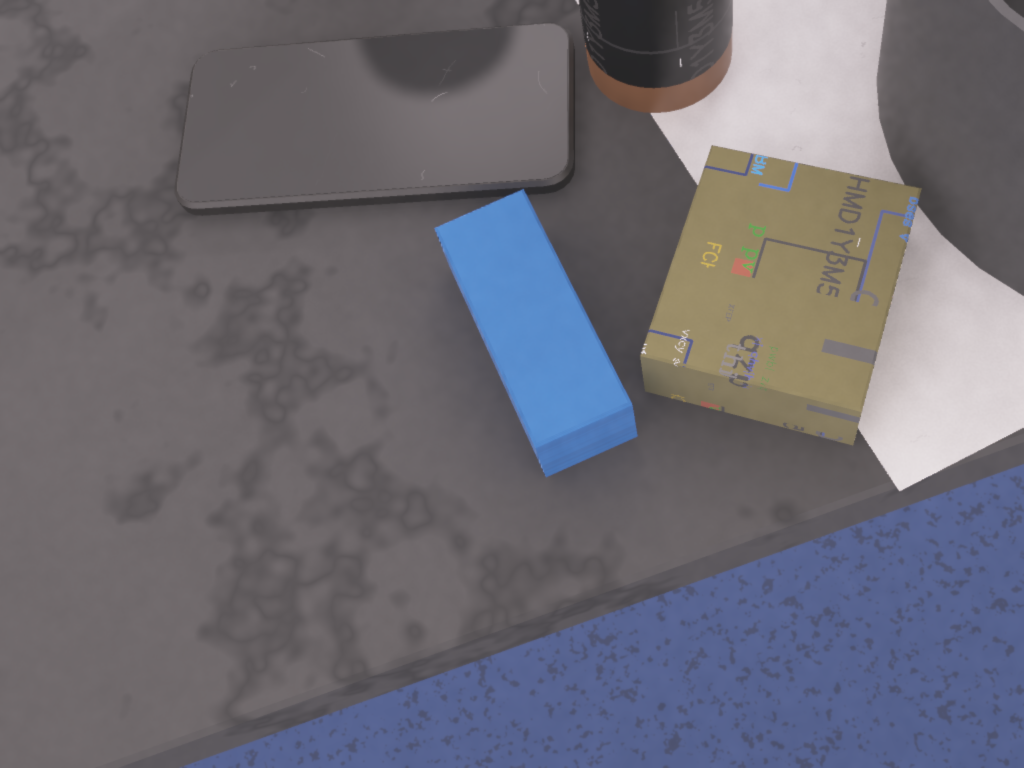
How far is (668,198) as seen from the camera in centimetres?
45.6

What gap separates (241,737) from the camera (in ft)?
1.38

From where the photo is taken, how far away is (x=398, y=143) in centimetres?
47.3

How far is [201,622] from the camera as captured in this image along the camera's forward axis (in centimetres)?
41.8

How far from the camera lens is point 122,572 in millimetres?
430

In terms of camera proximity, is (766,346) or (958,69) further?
(766,346)

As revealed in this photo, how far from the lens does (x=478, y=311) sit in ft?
1.37

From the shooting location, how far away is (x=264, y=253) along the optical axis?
1.548 ft

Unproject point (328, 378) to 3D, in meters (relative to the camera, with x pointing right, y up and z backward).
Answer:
(-0.063, 0.002, -0.447)

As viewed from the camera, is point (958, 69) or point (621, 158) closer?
point (958, 69)

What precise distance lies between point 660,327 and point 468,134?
116mm

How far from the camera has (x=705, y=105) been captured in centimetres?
46.9

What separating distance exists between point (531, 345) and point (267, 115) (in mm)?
153

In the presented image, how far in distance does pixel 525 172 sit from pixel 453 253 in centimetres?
5.2

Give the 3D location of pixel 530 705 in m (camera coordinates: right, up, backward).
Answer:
(0.017, -0.299, -1.204)

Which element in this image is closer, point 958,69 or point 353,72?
point 958,69

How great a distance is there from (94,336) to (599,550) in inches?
7.90
